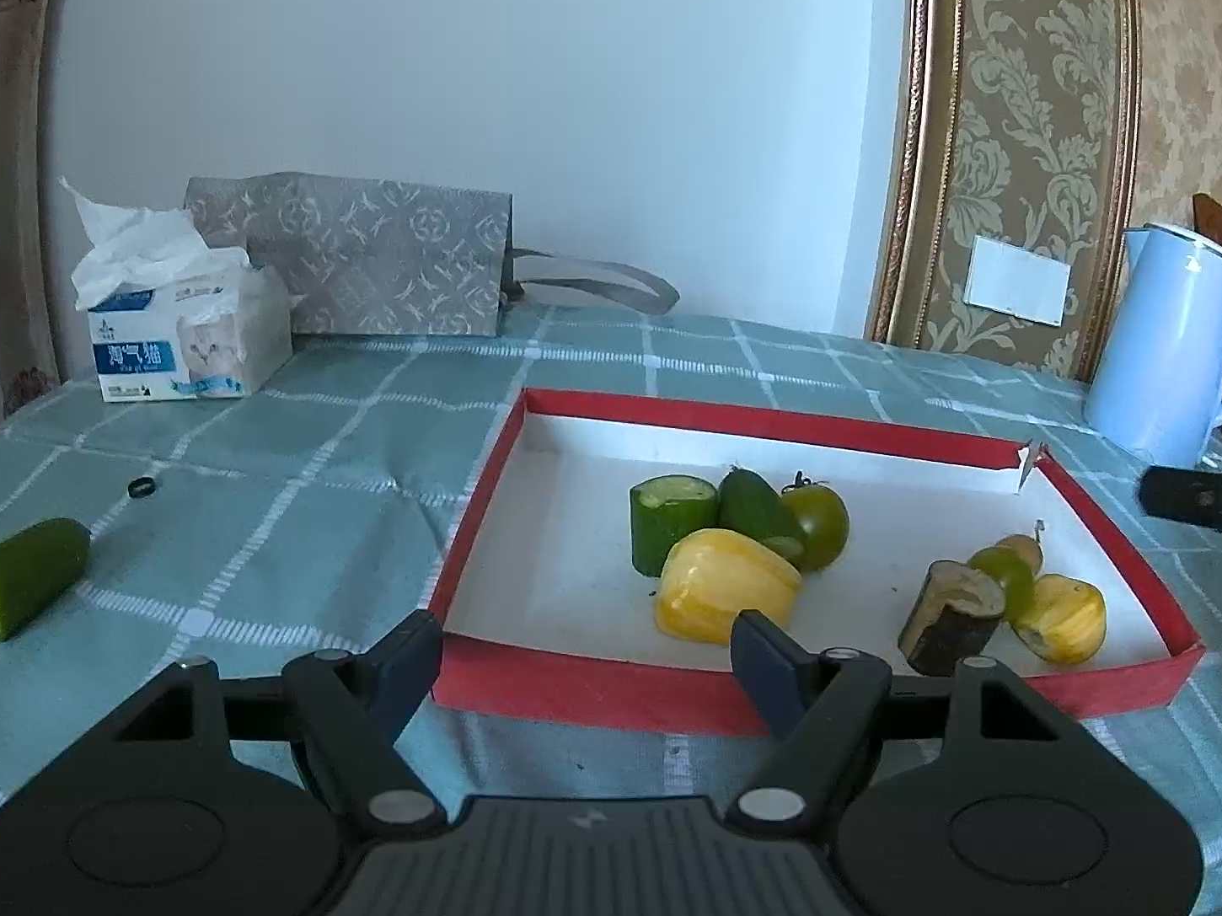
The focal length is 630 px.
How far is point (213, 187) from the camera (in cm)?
43.0
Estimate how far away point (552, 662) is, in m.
0.165
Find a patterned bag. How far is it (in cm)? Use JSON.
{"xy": [372, 257], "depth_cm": 46.4}
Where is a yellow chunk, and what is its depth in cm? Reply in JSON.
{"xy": [718, 572], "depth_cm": 20.7}
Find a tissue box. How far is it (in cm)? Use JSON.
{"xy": [212, 333], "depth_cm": 34.6}
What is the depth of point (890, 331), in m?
0.690
